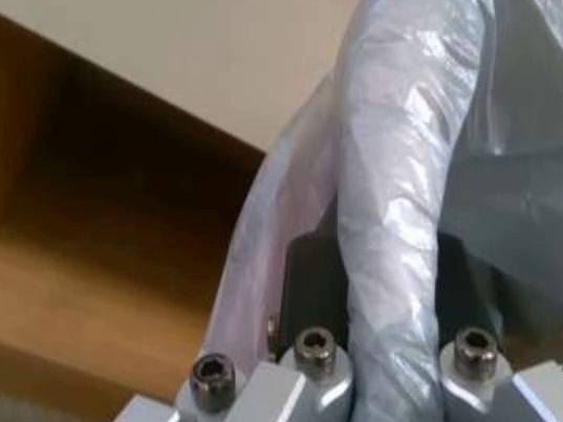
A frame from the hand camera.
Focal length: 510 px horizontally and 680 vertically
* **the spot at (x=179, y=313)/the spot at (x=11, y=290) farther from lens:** The spot at (x=179, y=313)
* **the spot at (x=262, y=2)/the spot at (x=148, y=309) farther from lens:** The spot at (x=148, y=309)
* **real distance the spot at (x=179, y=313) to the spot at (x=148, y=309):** 1.2 inches
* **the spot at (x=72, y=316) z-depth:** 17.3 inches
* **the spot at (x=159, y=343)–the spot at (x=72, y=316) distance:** 2.9 inches
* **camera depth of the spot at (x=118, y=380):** 16.8 inches
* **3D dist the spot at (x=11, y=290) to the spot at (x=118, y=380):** 4.0 inches
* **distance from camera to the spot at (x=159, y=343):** 18.3 inches
